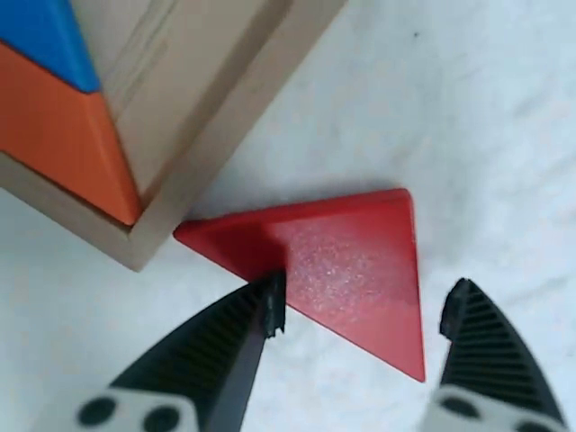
For my depth test, please say which of pixel (28, 320) and pixel (498, 372) is the farther object. pixel (28, 320)
For my depth test, please say which of the tray at (242, 116) and pixel (396, 268) is the farther object. pixel (396, 268)
For my depth test, please say which of pixel (512, 292) and pixel (116, 112) is the farther object. pixel (512, 292)
For my depth test, please say which of the red triangle at (350, 256) and pixel (203, 42) is the farther object. red triangle at (350, 256)
What distance separates pixel (90, 105) from the camera, in centimetres? Digits only. 10.3
how far apart the tray at (242, 116) and the red triangle at (350, 256)
(Unit: centimetres) Digits only. 5.1
